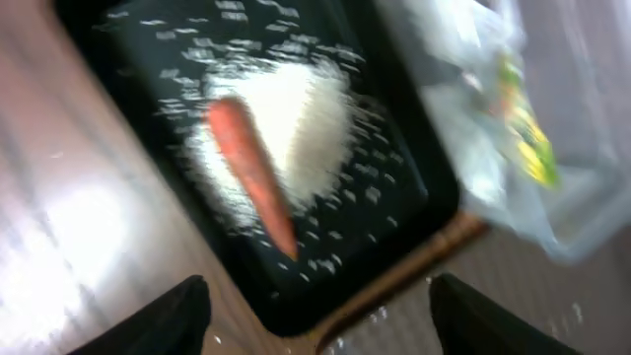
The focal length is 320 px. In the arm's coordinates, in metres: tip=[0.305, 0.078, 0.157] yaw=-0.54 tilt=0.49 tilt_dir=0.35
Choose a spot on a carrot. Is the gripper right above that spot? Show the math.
Carrot: at (250, 173)
Spot straight below the gripper: (251, 207)
Offset right in the image ≈ -0.001 m
Offset up in the image ≈ 0.026 m
Image right, in the arm's axes = (cos(yaw), sin(yaw)) = (cos(-0.54), sin(-0.54)) = (0.858, -0.514)
Image up, in the arm's axes = (-sin(yaw), cos(yaw)) = (0.514, 0.858)
Move = offset right × image right + offset up × image up = -0.001 × (0.858, -0.514) + 0.026 × (0.514, 0.858) = (0.013, 0.023) m
Target = tip + move = (0.305, 0.078) + (0.013, 0.023) = (0.318, 0.101) m
Length of the move = √(0.013² + 0.023²) = 0.026 m
Lined up (within 0.02 m)? 0.026 ≥ 0.02, so no
